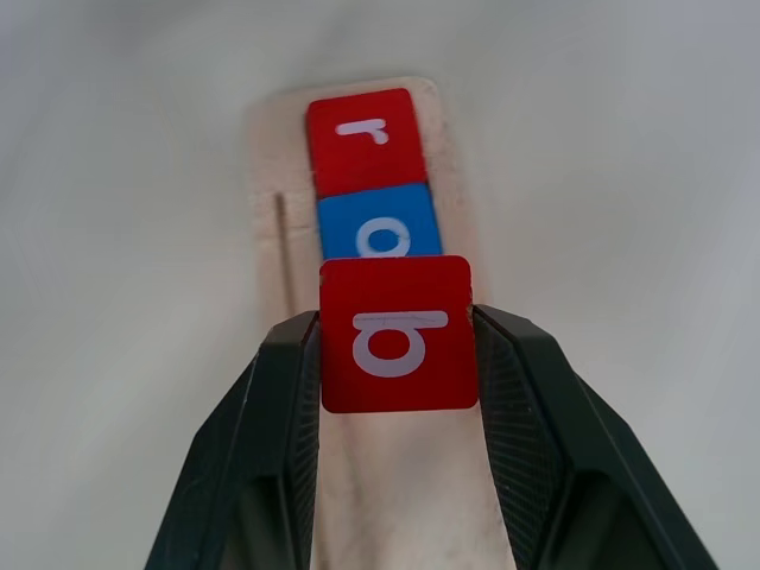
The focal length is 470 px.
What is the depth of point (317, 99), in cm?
14.9
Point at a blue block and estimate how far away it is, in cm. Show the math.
Location: (386, 222)
Opposite edges: (321, 232), (435, 217)
Size in the image = sqrt((435 - 321)^2 + (232 - 217)^2) = 115 px
Actual size ≈ 3.4 cm
Distance = focal length * actual size / size in the image = 470 * 3.4 / 115 = 13.9 cm
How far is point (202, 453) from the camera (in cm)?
6.2
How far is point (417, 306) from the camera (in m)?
0.097
